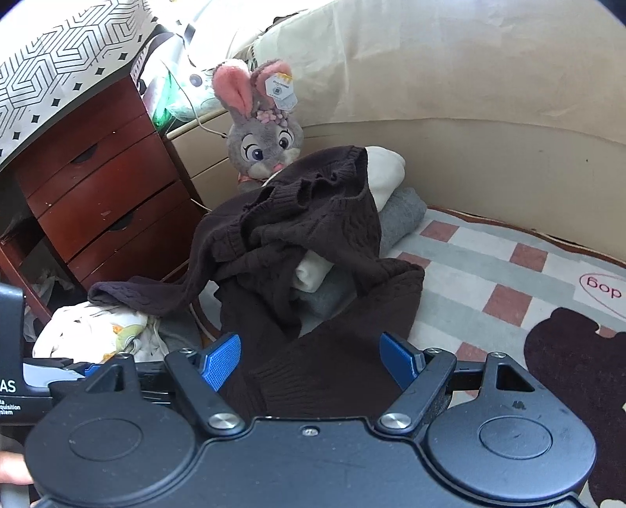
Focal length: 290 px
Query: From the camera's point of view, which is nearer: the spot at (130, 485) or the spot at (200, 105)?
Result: spot at (130, 485)
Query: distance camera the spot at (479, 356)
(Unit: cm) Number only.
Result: 29.9
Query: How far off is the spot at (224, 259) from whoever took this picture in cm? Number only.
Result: 44.2
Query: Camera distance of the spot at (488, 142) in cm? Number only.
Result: 45.4
